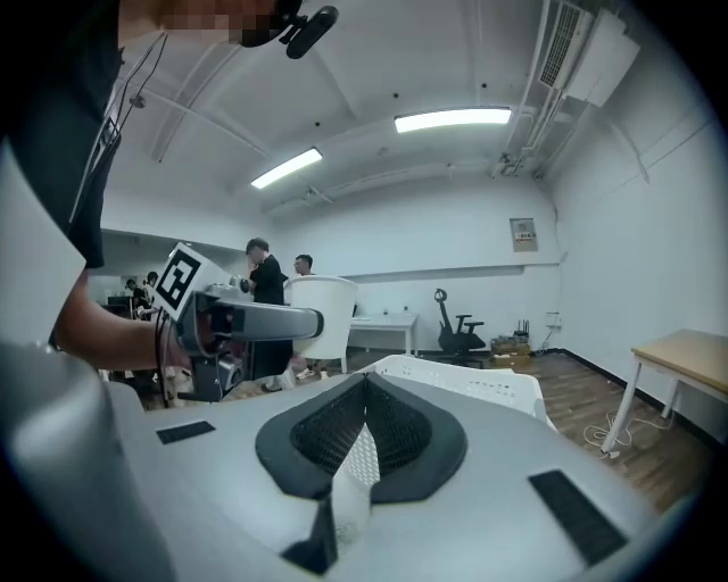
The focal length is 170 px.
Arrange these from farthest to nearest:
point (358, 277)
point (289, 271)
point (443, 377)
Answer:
point (289, 271)
point (358, 277)
point (443, 377)

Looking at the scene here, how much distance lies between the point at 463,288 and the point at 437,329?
78.7cm

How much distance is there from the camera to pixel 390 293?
2.970 meters

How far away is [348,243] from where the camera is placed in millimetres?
3158

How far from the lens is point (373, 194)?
2.953 meters

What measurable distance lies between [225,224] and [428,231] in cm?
364.2

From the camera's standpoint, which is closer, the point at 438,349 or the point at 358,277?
the point at 438,349

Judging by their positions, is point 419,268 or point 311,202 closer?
point 419,268

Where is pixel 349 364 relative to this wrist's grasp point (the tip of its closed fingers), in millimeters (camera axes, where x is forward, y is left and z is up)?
(2507, 255, -1123)

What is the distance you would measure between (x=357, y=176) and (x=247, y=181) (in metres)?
2.023

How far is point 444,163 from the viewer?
6.933 feet

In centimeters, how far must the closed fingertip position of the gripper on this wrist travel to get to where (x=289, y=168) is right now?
260.1

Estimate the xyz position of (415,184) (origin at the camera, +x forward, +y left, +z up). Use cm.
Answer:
(267.7, -86.4, 185.2)

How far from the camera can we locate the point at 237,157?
1943 mm

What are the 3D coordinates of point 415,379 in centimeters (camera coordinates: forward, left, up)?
(41.6, -13.0, -23.4)

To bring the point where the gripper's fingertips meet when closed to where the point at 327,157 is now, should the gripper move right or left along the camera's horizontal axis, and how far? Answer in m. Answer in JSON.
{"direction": "left", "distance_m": 0.610}

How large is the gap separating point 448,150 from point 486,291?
7.472 feet

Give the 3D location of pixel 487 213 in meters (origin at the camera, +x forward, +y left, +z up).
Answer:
(2.283, -1.930, 1.236)

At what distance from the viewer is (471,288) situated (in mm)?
2476

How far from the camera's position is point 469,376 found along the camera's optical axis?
0.328m

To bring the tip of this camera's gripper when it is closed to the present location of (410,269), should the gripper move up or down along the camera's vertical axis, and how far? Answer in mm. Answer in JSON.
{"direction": "up", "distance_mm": 392}

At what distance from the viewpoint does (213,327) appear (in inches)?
4.85

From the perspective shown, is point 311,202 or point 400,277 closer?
point 400,277

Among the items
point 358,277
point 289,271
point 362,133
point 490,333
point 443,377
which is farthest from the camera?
point 289,271

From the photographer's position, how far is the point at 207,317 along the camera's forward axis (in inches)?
4.75

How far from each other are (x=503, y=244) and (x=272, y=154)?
3.865m

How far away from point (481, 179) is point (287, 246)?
4126mm
